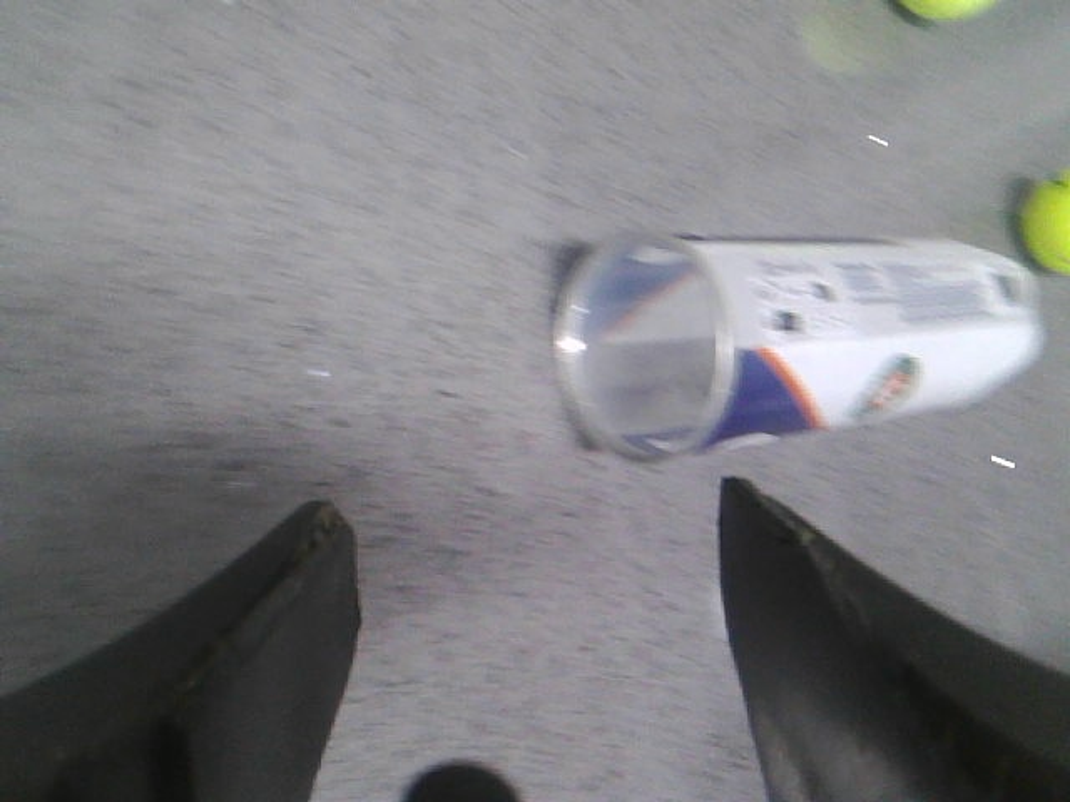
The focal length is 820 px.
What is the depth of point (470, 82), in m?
0.28
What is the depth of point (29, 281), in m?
0.20
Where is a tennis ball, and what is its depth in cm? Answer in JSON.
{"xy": [1045, 213], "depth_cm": 48.3}
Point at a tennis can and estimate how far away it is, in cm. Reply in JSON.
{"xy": [878, 316], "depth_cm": 25.1}
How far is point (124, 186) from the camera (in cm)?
21.3
